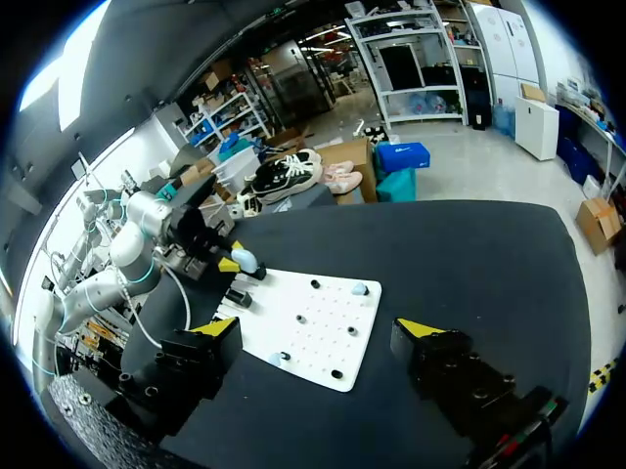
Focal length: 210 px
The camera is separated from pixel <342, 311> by 10.8 inches.
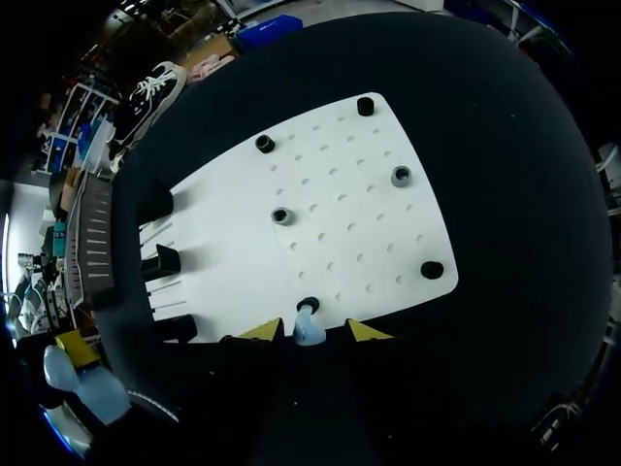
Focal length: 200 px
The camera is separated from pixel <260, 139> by 5.3 inches.
